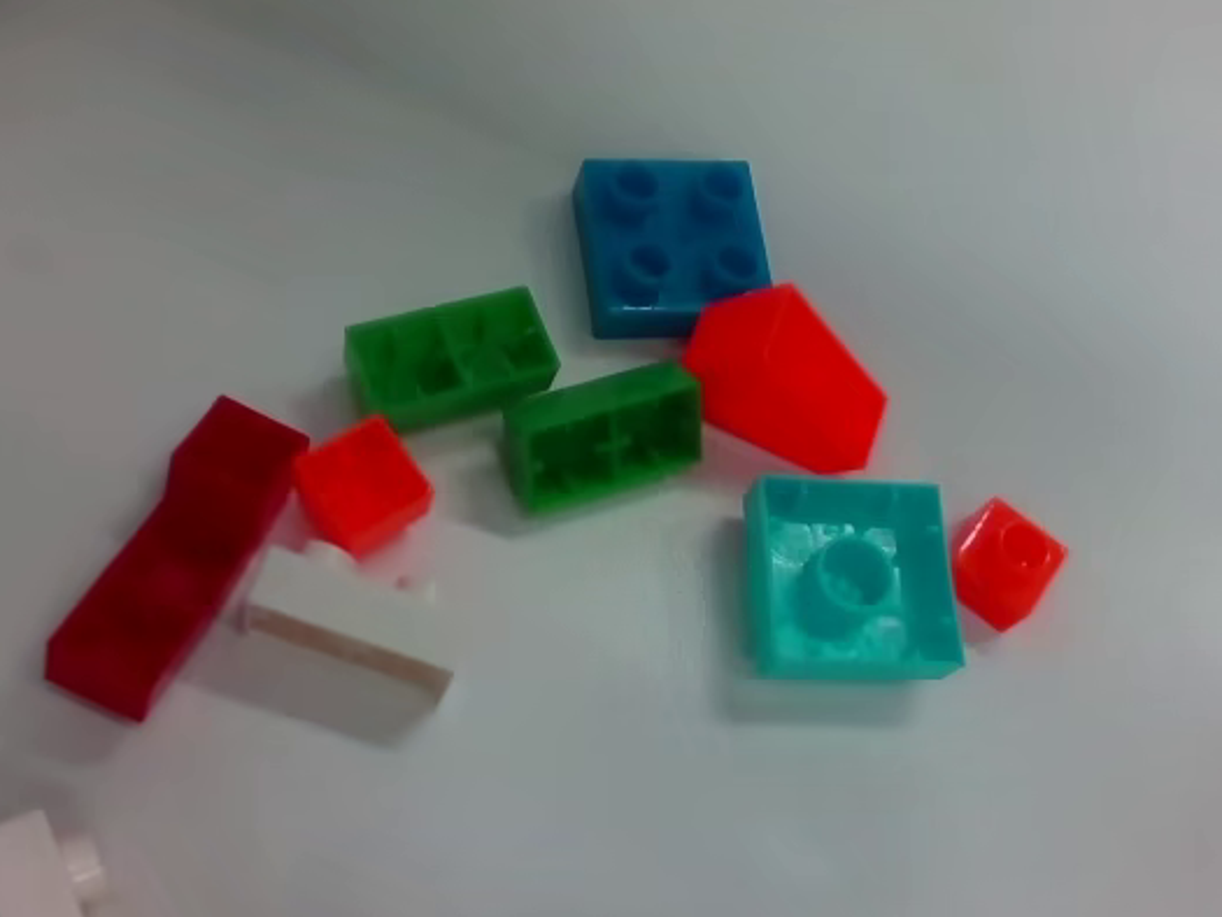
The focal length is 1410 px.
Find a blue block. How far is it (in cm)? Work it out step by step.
Location: (671, 245)
Edge pixels: (578, 249), (764, 249)
Apparent size = 764 - 578 = 186 px
Actual size ≈ 3.3 cm
Distance = focal length * actual size / apparent size = 1410 * 3.3 / 186 = 25.0 cm
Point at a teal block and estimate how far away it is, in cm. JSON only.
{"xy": [846, 576], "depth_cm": 23.0}
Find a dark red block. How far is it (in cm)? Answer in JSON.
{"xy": [173, 555], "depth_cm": 20.6}
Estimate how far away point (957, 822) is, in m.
0.226
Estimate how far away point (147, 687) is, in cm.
19.6
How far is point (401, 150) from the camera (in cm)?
25.4
